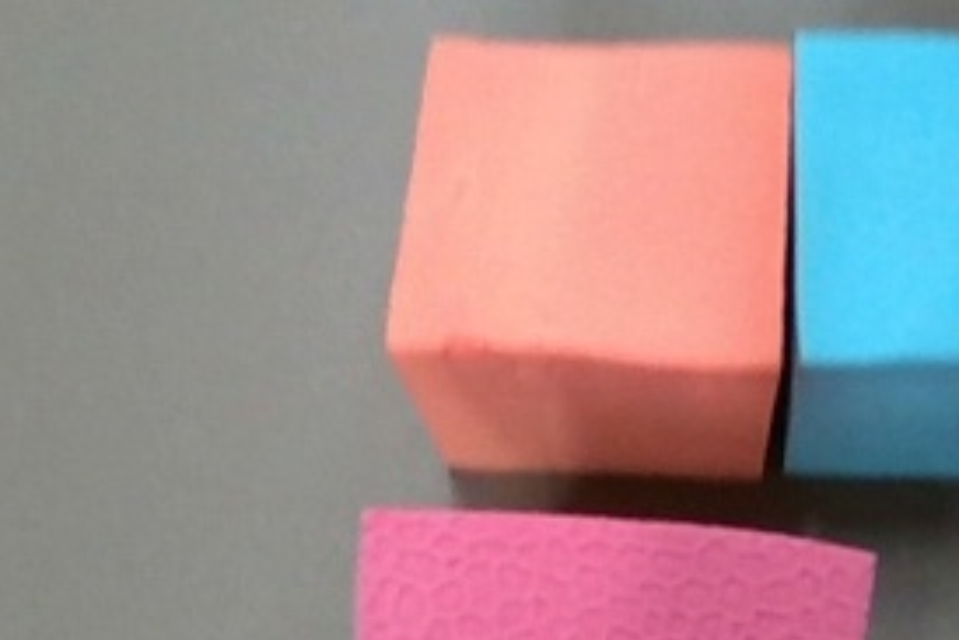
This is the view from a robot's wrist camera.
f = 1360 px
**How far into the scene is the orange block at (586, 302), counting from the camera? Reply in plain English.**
From the viewpoint of this photo, the orange block at (586, 302) is 212 millimeters away.

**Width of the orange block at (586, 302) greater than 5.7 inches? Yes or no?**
No

